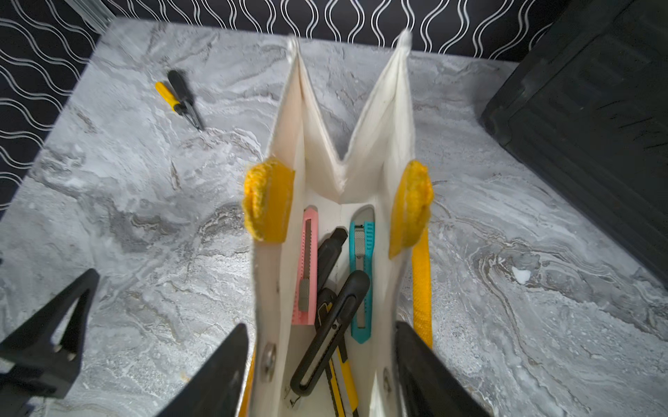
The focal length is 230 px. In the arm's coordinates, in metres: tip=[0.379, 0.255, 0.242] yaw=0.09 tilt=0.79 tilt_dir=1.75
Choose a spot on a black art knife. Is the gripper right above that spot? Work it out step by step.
Black art knife: at (343, 310)
Going straight down, the gripper lands at: (340, 306)
Gap right in the picture ≈ 0.004 m
Gap up in the picture ≈ -0.004 m
Picture right, in the arm's axes = (cos(yaw), sin(yaw)) = (cos(0.09), sin(0.09)) = (0.996, 0.090)
Picture up, in the arm's axes = (-sin(yaw), cos(yaw)) = (-0.090, 0.996)
Move = gap right × picture right + gap up × picture up = 0.004 × (0.996, 0.090) + (-0.004) × (-0.090, 0.996) = (0.004, -0.004) m
Goal = tip + move = (0.379, 0.255) + (0.004, -0.004) = (0.383, 0.251) m
Distance to move = √(0.004² + (-0.004)²) = 0.006 m
Lined up (within 0.02 m)? 0.006 < 0.02, so yes
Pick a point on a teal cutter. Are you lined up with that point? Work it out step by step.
Teal cutter: at (368, 245)
Going straight down, the gripper lands at: (340, 306)
Gap right in the picture ≈ 0.037 m
Gap up in the picture ≈ 0.069 m
Picture right, in the arm's axes = (cos(yaw), sin(yaw)) = (cos(0.09), sin(0.09)) = (0.996, 0.090)
Picture up, in the arm's axes = (-sin(yaw), cos(yaw)) = (-0.090, 0.996)
Move = gap right × picture right + gap up × picture up = 0.037 × (0.996, 0.090) + 0.069 × (-0.090, 0.996) = (0.031, 0.072) m
Goal = tip + move = (0.379, 0.255) + (0.031, 0.072) = (0.410, 0.327) m
Distance to move = √(0.031² + 0.072²) = 0.078 m
Lined up (within 0.02 m)? 0.078 ≥ 0.02, so no
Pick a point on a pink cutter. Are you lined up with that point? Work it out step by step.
Pink cutter: at (307, 267)
Going straight down, the gripper lands at: (340, 306)
Gap right in the picture ≈ -0.039 m
Gap up in the picture ≈ 0.042 m
Picture right, in the arm's axes = (cos(yaw), sin(yaw)) = (cos(0.09), sin(0.09)) = (0.996, 0.090)
Picture up, in the arm's axes = (-sin(yaw), cos(yaw)) = (-0.090, 0.996)
Move = gap right × picture right + gap up × picture up = -0.039 × (0.996, 0.090) + 0.042 × (-0.090, 0.996) = (-0.043, 0.038) m
Goal = tip + move = (0.379, 0.255) + (-0.043, 0.038) = (0.336, 0.293) m
Distance to move = √((-0.043)² + 0.038²) = 0.057 m
Lined up (within 0.02 m)? 0.057 ≥ 0.02, so no
